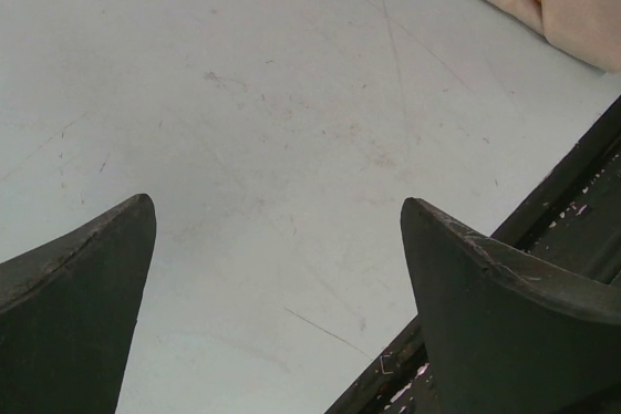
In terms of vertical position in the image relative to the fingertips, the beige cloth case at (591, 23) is further up.
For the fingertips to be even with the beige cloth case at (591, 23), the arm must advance 295 mm.
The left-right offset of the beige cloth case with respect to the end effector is 297 mm right.
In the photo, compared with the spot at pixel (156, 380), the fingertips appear higher.
